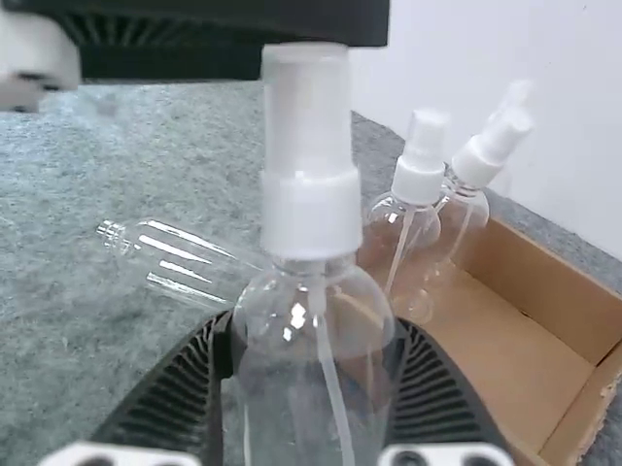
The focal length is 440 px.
How far does the camera sit from the cardboard box at 530,286?
0.334 metres

Checking: how far is the surface at 163,415 from my camera right now?
0.088 metres

Say which is more distant from the camera: the surface at 160,221 or the surface at 308,102.
the surface at 160,221

What's the distance to the uncapped bottle at 174,257 from the camera position?
0.308 metres

Give the depth of the surface at 205,177 relative to the camera.
0.395 metres

How far off is the surface at 308,102 from the uncapped bottle at 174,257?
0.248 metres

What distance is there between the surface at 163,415 and the surface at 160,221?
0.266 metres

